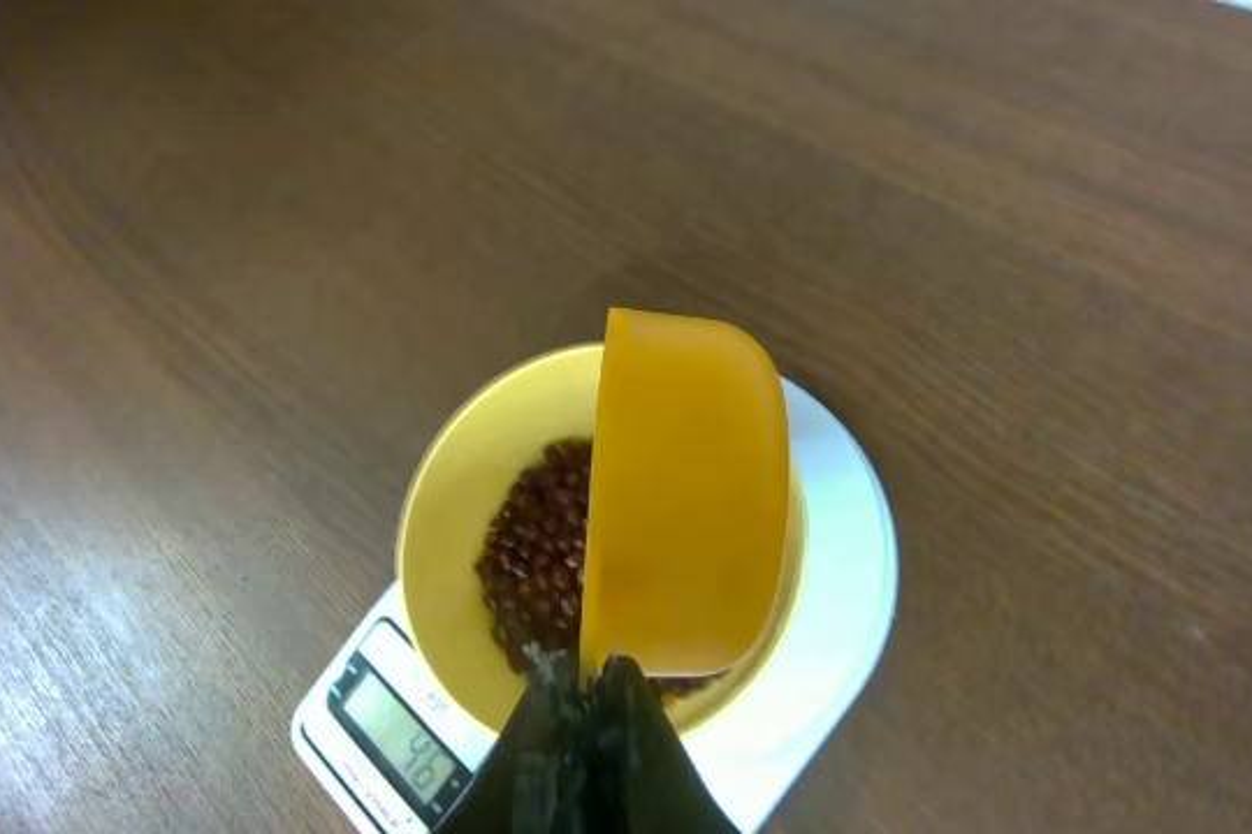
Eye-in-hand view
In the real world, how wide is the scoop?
3.0cm.
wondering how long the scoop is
5.7cm.
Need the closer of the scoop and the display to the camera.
The scoop.
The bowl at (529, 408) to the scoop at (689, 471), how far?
14.5cm.
